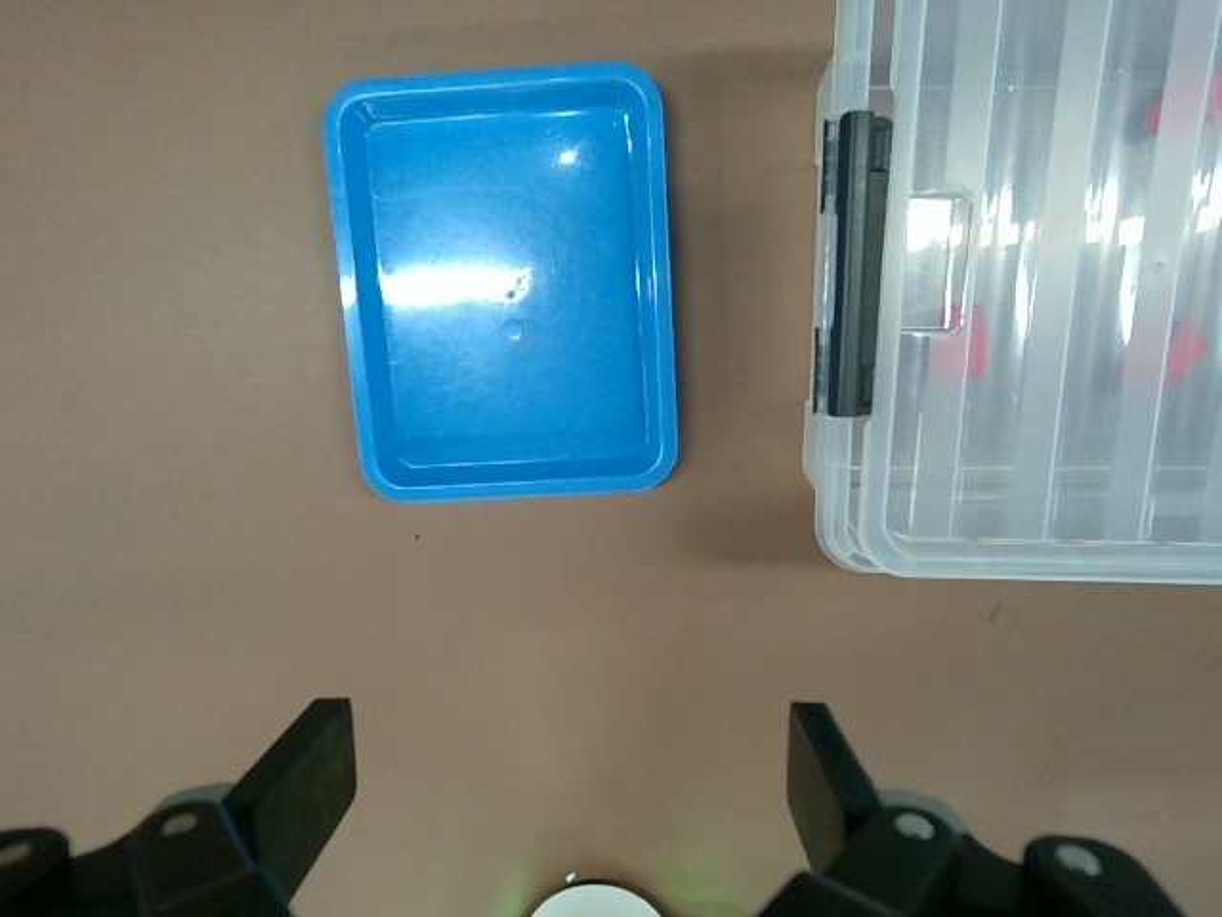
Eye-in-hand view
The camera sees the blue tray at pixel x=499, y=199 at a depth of 60 centimetres.
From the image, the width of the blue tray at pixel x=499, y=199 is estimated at 26 centimetres.
